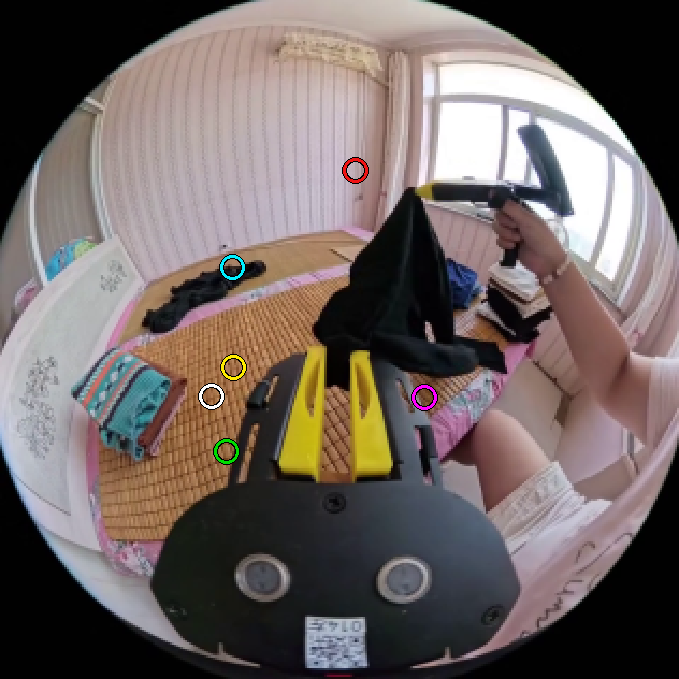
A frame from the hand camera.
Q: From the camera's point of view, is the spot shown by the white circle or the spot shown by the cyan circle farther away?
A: Between the spot shown by the cyan circle and the spot shown by the white circle, the object deeper in the scene is the spot shown by the cyan circle.
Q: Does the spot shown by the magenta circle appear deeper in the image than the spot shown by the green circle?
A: Yes.
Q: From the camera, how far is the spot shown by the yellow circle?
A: From the look of it, the spot shown by the yellow circle is 69.3cm from the camera.
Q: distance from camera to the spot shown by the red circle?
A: The estimated depth of the spot shown by the red circle from the camera is 173.3cm.
